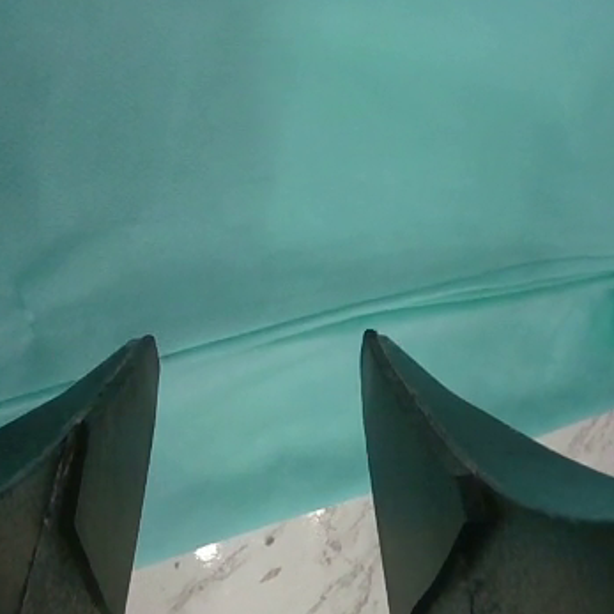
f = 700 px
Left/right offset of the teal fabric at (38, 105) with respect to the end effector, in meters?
left: 0.050
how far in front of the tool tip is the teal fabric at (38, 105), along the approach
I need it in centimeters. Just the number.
4.9
